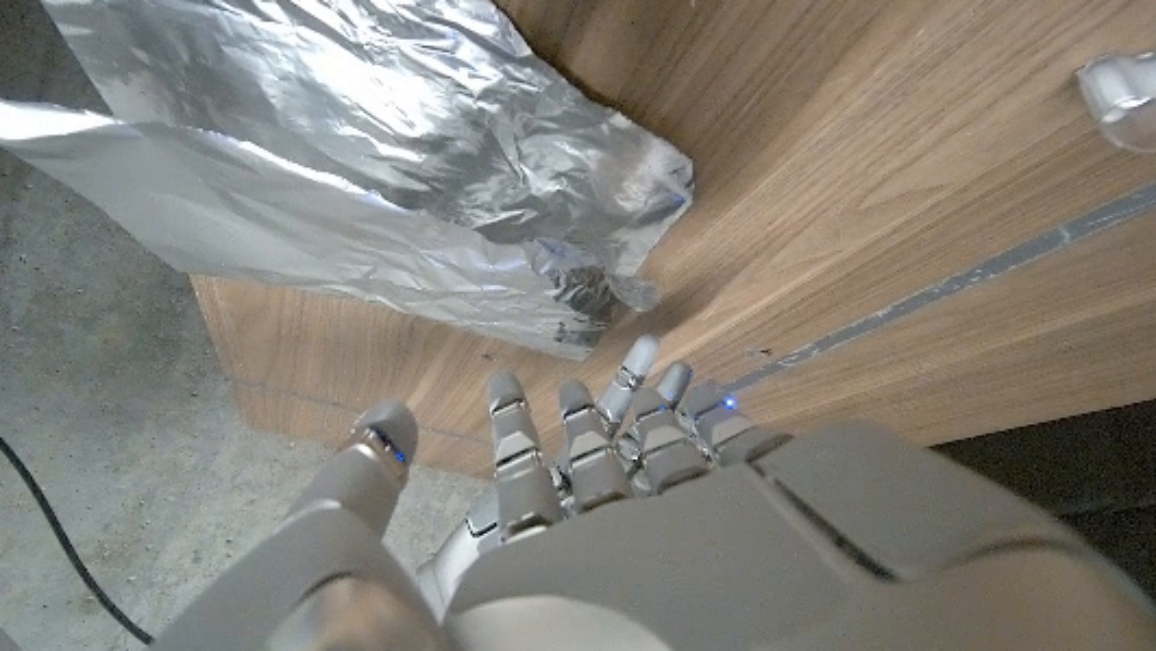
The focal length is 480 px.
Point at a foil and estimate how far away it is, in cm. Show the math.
Position in the image: (345, 146)
Edges: (85, 69), (686, 206)
Span in pixels = √((686 - 85)² + (206 - 69)²) = 616 px
True span ≈ 31.0 cm
Depth = focal length · true span / span in pixels = 480 · 31.0 / 616 = 24.2 cm
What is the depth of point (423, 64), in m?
0.221
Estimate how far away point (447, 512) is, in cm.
97.0
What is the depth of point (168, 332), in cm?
88.3
